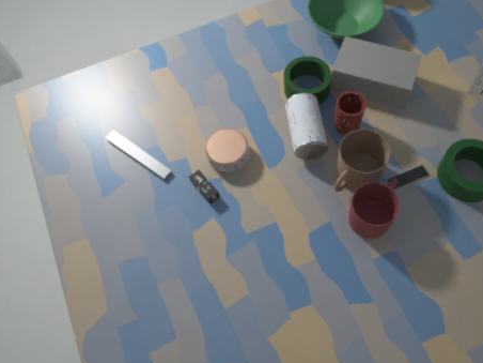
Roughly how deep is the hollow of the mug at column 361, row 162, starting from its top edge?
around 8 cm

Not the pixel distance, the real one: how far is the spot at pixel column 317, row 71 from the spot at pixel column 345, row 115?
around 17 cm

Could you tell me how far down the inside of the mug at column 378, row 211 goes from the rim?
around 7 cm

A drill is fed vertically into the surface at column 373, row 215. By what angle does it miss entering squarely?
around 0°

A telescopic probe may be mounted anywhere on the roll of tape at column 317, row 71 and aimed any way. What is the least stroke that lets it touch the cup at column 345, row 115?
around 5 cm

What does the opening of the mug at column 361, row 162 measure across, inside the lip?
around 9 cm

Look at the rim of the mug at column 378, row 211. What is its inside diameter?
around 8 cm

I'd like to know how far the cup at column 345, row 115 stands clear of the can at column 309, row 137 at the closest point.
around 3 cm

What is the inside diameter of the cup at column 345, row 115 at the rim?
around 5 cm

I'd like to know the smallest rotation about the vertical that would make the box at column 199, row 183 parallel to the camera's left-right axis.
around 52°

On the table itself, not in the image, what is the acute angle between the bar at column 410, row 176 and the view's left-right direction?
around 22°

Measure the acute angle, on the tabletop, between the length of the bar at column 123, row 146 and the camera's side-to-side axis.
around 38°

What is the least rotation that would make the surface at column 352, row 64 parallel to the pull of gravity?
around 90°

